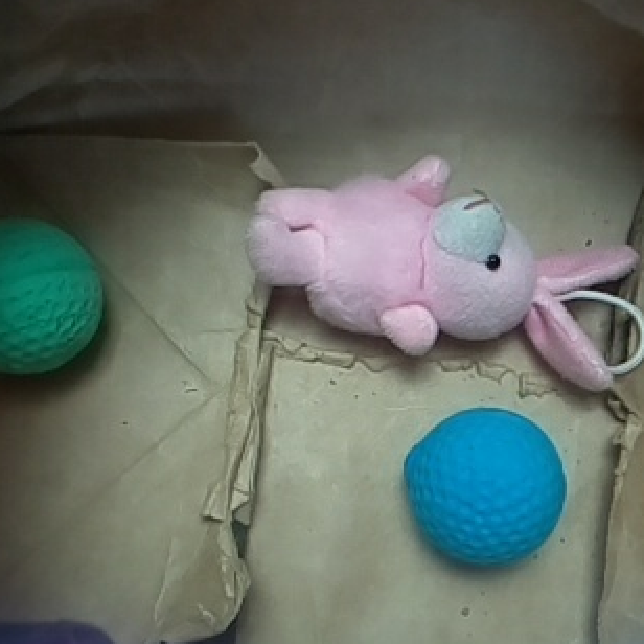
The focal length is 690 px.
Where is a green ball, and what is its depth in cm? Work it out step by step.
Location: (24, 295)
Edges: (24, 218), (24, 375)
Size in pixels = 375 - 218 = 157 px
Actual size ≈ 4.1 cm
Distance = focal length * actual size / size in pixels = 690 * 4.1 / 157 = 18.0 cm
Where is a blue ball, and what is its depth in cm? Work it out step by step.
Location: (488, 486)
Edges: (404, 488), (565, 488)
Size in pixels = 565 - 404 = 161 px
Actual size ≈ 4.2 cm
Distance = focal length * actual size / size in pixels = 690 * 4.2 / 161 = 18.0 cm
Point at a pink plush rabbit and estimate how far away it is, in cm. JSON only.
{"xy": [421, 270], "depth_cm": 18.0}
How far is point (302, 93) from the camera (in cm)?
20.4
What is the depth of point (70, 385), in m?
0.196
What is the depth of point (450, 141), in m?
0.212
